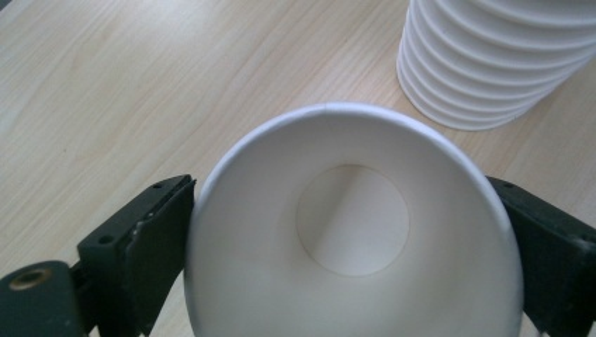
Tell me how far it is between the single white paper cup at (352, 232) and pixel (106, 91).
The distance from the single white paper cup at (352, 232) to pixel (106, 91) is 21.4 centimetres.
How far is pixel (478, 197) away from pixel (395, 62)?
Pixel (395, 62) lies at a distance from pixel (478, 197) of about 15.6 centimetres.
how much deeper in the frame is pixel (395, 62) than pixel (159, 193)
Seen from the camera, pixel (395, 62) lies further off than pixel (159, 193) by about 12.7 centimetres.
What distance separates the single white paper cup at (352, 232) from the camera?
From where the picture was taken, the single white paper cup at (352, 232) is about 12.4 centimetres away.
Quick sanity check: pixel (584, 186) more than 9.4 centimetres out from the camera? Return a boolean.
true
